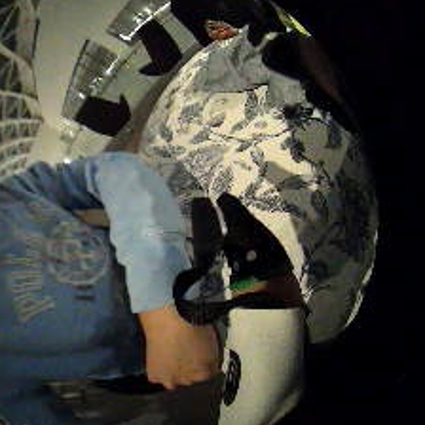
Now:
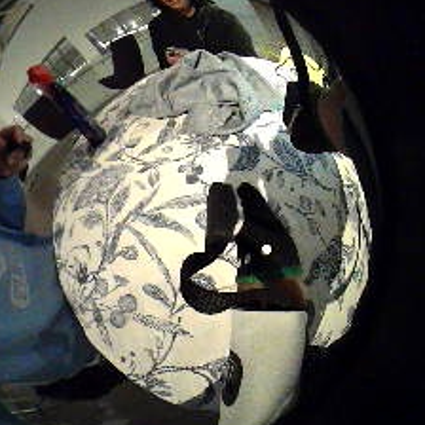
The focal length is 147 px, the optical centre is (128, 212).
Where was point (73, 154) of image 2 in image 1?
[145, 142]
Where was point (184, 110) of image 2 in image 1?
[263, 82]
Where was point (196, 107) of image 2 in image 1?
[274, 77]
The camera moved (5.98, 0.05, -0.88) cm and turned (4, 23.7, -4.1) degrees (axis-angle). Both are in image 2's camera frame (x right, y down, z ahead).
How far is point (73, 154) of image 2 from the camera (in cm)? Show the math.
In image 1: (145, 142)
Lens distortion: too large to triangulate
Depth ≈ 40.5 cm
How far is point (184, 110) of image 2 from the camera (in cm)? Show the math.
In image 1: (263, 82)
Lens distortion: too large to triangulate
Depth ≈ 24.1 cm
